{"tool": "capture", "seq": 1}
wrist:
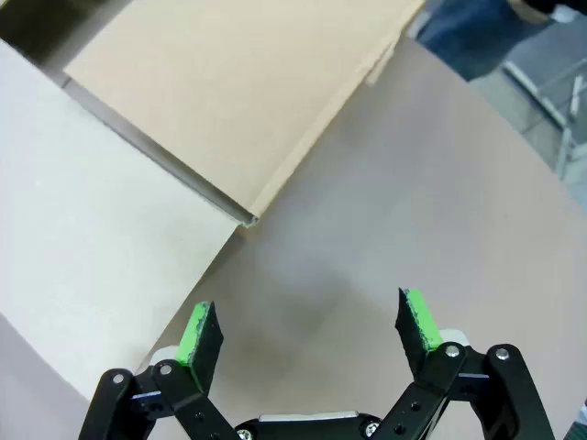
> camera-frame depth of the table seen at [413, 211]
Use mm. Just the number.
268
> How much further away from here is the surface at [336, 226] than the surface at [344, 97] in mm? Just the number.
109
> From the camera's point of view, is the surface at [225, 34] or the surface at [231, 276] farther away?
surface at [231, 276]
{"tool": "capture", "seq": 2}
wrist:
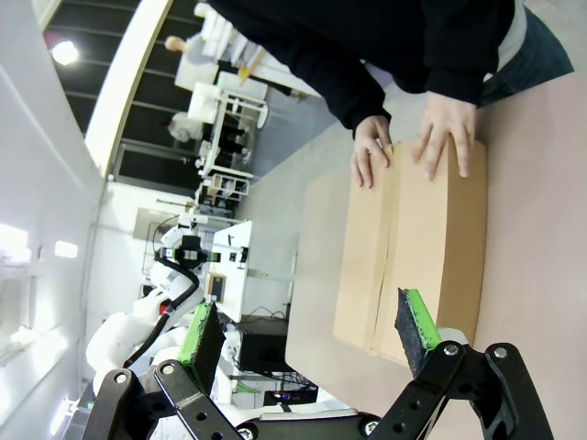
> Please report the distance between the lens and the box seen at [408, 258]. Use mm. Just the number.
465
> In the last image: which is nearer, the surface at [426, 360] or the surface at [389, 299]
surface at [426, 360]
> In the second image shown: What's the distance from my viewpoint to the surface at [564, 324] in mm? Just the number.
308
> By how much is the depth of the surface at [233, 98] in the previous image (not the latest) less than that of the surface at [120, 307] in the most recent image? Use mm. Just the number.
4429
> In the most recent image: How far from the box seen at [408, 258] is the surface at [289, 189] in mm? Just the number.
3095
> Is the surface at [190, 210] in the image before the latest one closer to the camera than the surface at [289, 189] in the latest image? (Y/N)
Y.
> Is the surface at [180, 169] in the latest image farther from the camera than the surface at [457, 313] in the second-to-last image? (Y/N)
Y.
